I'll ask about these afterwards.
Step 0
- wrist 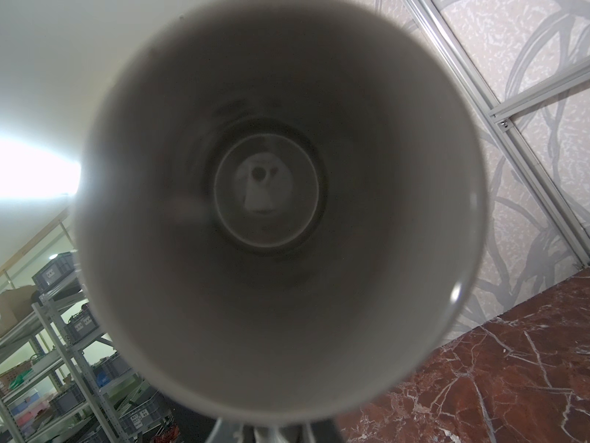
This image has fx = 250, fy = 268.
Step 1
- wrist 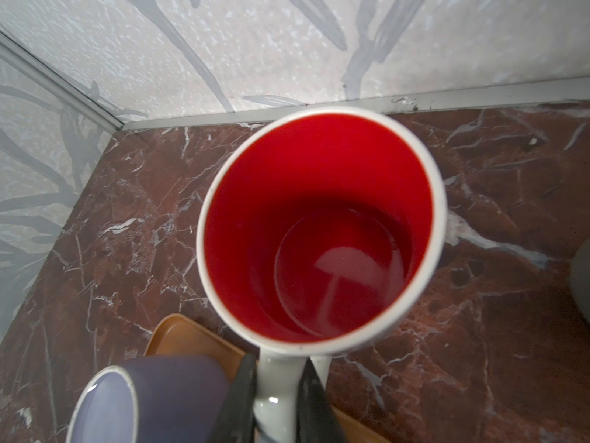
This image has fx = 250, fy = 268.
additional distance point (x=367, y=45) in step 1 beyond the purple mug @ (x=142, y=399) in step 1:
3.8 inches.
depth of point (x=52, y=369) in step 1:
13.2 inches.
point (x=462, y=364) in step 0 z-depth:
22.9 inches.
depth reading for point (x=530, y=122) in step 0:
24.4 inches.
